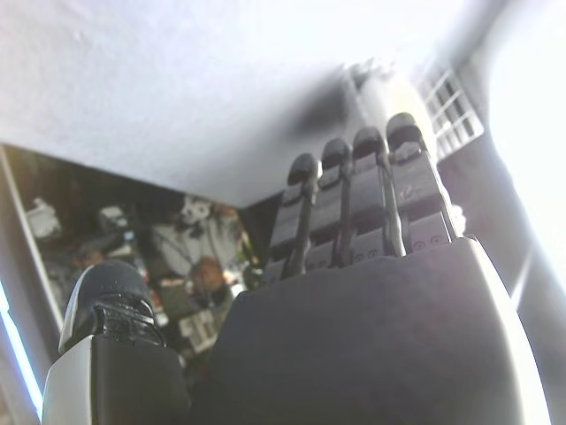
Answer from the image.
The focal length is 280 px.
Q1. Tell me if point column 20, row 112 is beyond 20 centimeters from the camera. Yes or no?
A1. Yes

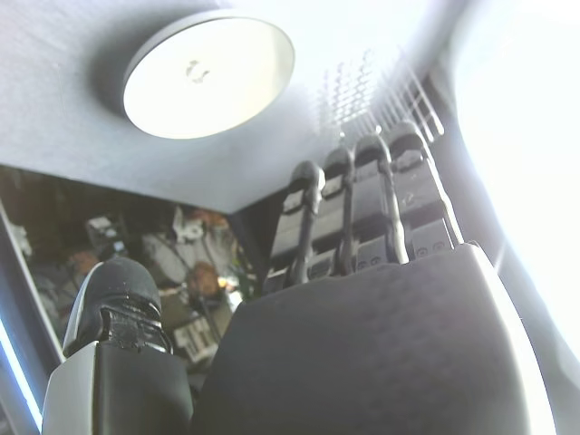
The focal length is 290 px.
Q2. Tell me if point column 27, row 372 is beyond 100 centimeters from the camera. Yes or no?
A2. No

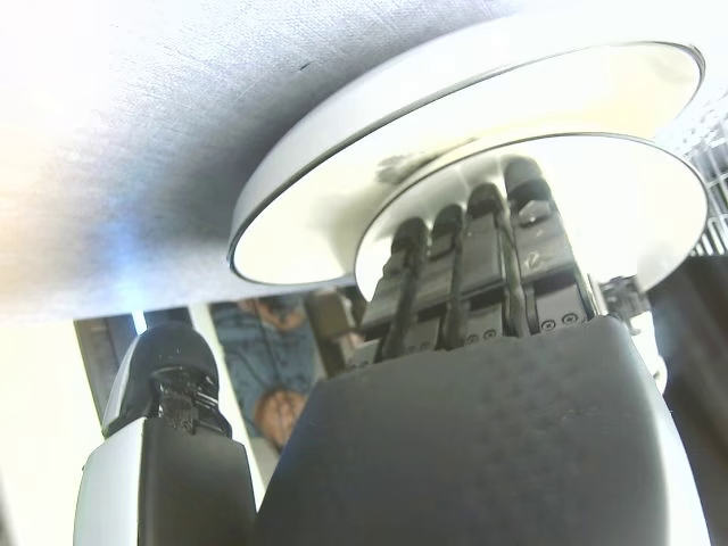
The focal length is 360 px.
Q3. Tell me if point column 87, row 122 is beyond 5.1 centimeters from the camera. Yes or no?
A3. Yes

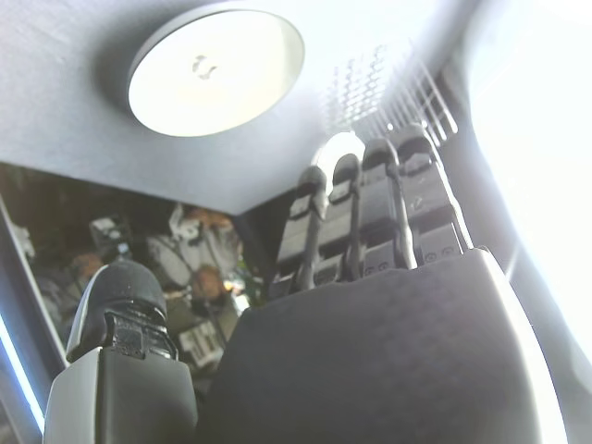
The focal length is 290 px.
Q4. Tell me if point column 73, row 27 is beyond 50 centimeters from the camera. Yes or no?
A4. No

